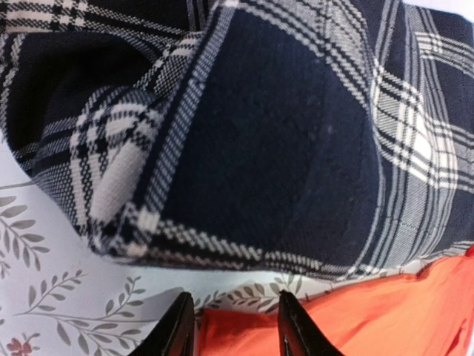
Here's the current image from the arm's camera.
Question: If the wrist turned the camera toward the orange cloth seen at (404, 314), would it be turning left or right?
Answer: right

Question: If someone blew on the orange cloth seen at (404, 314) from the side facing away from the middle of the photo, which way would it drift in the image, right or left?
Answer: left

